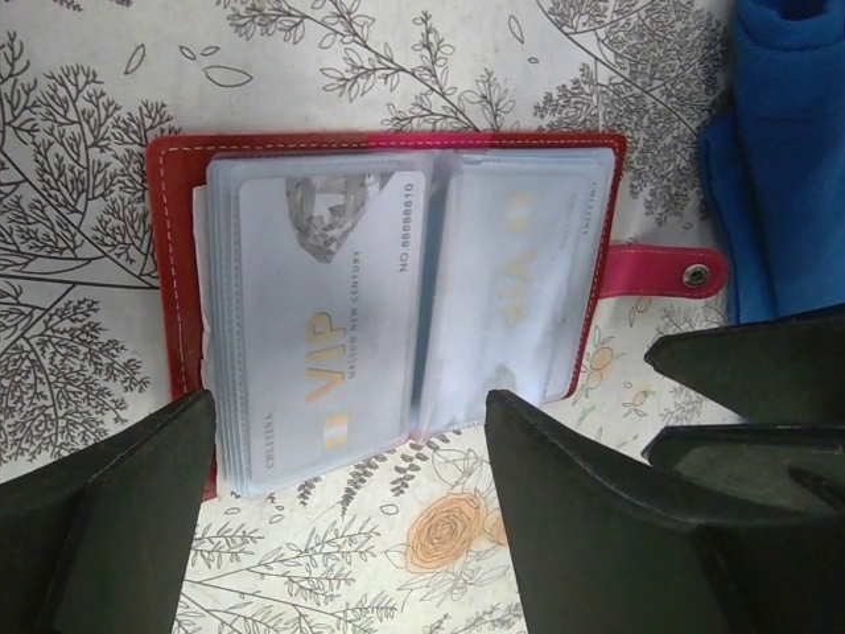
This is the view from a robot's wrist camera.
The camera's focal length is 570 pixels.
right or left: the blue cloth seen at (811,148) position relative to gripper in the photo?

Right.

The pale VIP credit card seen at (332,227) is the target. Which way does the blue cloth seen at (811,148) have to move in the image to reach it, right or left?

Left.

